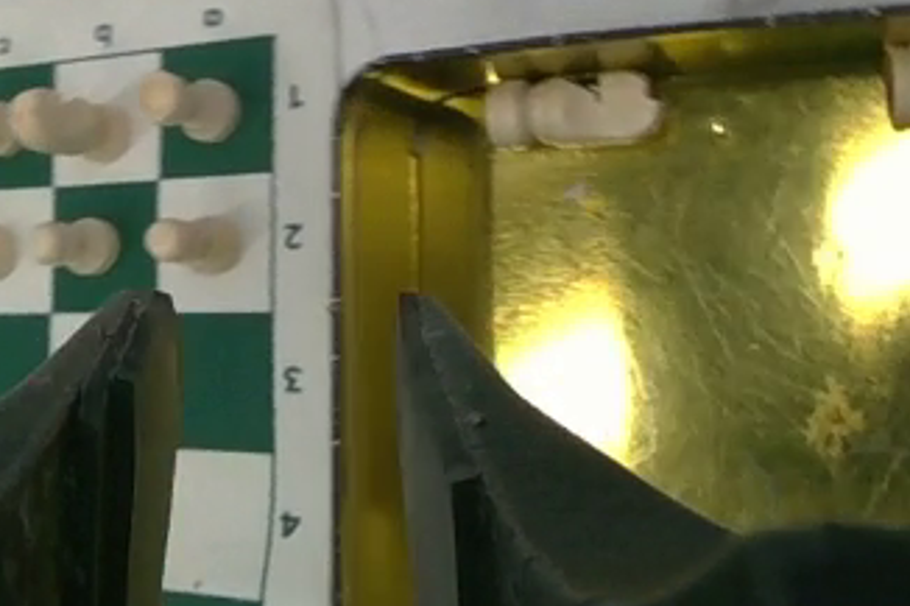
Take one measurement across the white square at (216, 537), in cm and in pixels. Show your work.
Actual size ≈ 3.7 cm
Endpoints: (211, 593), (226, 454)
Size in pixels = √((226 − 211)² + (593 − 454)²) = 140 px
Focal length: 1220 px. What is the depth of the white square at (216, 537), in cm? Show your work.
Distance = focal length × actual size / size in pixels = 1220 × 3.7 / 140 = 32.2 cm
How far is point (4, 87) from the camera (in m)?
0.370
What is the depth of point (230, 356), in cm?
32.6
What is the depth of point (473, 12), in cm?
30.6
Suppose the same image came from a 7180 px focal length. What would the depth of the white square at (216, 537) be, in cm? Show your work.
Distance = focal length × actual size / size in pixels = 7180 × 3.7 / 140 = 189.8 cm
